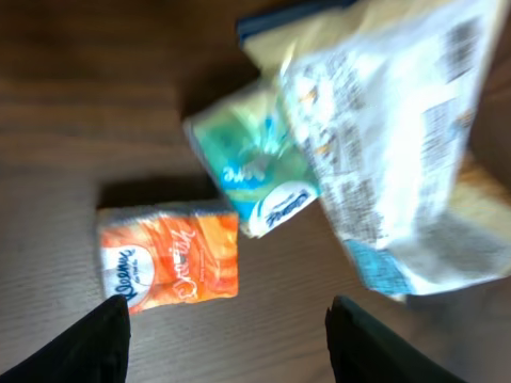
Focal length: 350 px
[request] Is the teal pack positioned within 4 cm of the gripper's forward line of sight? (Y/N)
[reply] Y
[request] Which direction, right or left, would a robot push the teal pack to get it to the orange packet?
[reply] left
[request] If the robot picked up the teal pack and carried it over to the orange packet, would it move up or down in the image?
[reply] down
